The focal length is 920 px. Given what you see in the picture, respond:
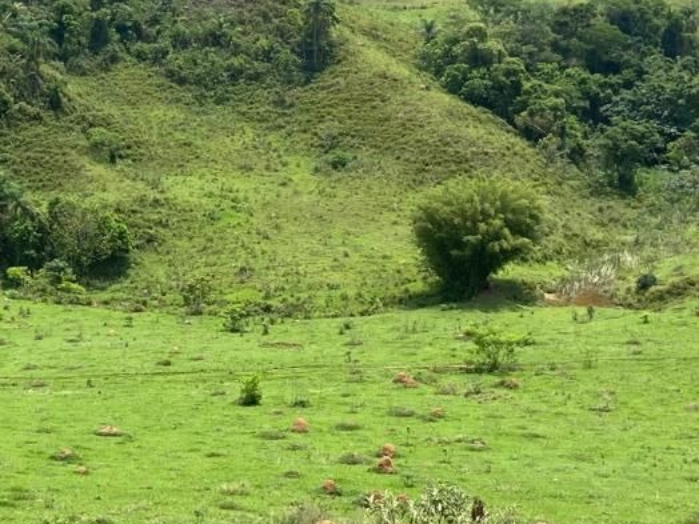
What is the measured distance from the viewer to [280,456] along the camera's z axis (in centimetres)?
3205

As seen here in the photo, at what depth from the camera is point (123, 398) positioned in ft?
136

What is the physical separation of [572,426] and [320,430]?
10.2 meters

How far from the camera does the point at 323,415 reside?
3930cm

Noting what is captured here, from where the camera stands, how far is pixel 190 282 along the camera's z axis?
7516 centimetres

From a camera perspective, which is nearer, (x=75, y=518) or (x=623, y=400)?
(x=75, y=518)

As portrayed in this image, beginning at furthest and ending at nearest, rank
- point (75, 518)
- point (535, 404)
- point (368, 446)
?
point (535, 404) > point (368, 446) > point (75, 518)

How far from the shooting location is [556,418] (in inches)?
1576

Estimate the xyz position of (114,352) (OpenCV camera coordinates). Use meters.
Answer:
(-13.61, 5.27, 51.51)

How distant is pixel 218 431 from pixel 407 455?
7794 millimetres

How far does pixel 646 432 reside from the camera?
125ft

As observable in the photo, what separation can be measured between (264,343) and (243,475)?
2591 centimetres

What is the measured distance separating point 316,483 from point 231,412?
11.1 metres

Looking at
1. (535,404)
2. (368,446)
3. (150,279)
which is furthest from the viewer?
(150,279)

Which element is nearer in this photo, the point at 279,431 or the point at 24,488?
the point at 24,488

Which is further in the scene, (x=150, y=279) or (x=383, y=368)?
(x=150, y=279)

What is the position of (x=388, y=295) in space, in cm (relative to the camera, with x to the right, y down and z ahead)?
(272, 273, 7175)

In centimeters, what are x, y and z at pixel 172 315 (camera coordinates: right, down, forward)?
(-1314, 402, 6689)

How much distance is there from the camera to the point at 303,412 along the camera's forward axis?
39.7m

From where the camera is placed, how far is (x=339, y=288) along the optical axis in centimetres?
7369

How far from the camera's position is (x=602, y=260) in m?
80.0

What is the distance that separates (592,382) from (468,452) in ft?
48.0

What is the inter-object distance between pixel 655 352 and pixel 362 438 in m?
22.1
